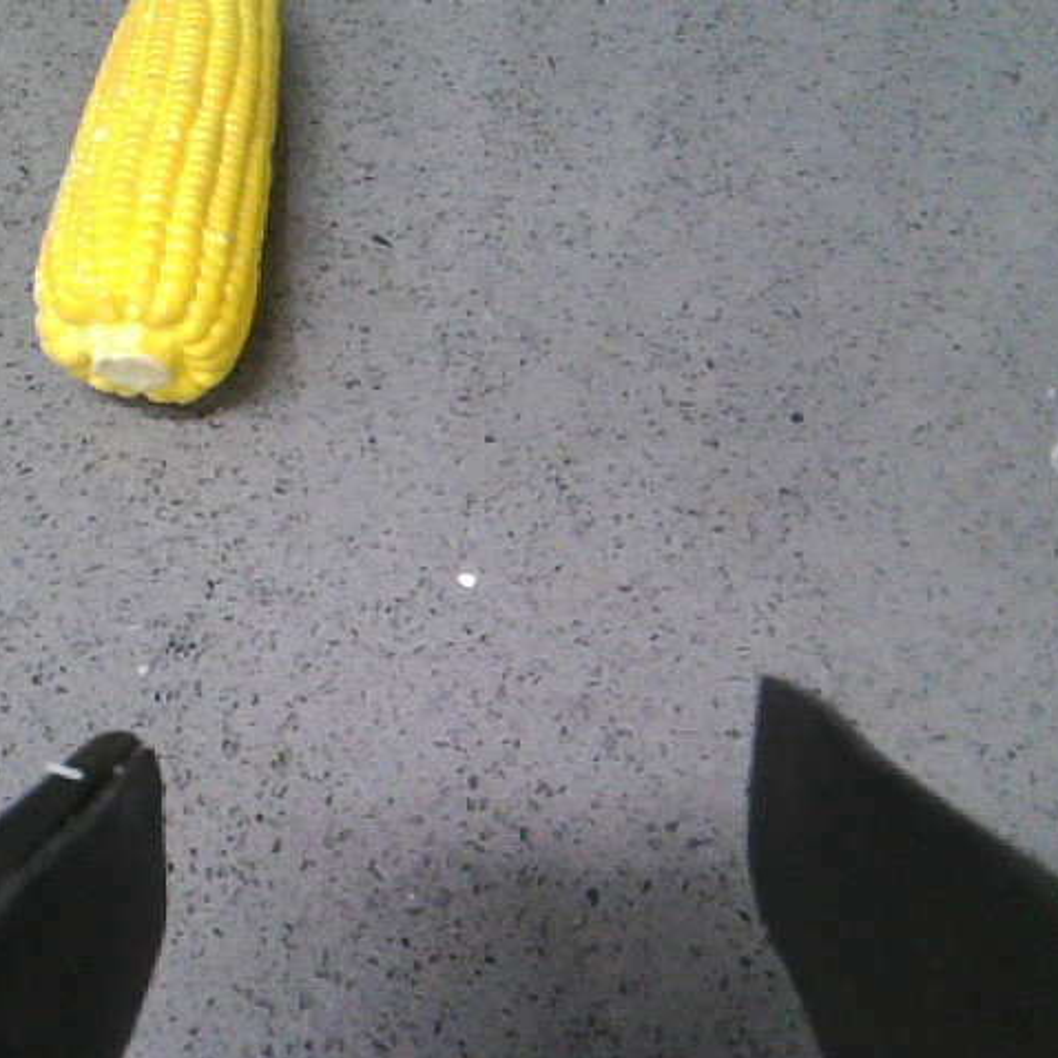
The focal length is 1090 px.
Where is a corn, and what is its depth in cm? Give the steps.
Pixel: (151, 249)
Endpoints: (62, 182), (266, 207)
Size in pixels = √((266 - 62)² + (207 - 182)²) = 206 px
Physical size ≈ 4.9 cm
Distance from the camera = focal length · physical size / size in pixels = 1090 · 4.9 / 206 = 25.9 cm
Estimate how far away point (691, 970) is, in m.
0.218
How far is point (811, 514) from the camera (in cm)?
27.5
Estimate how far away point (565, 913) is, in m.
0.222
